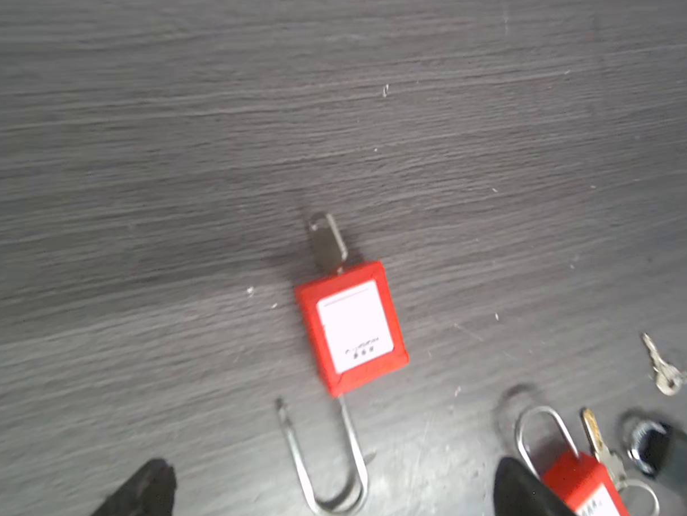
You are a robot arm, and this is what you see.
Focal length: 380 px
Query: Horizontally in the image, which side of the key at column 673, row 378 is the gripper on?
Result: left
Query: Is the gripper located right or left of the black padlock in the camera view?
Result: left
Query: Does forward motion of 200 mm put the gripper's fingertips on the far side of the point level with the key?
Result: yep
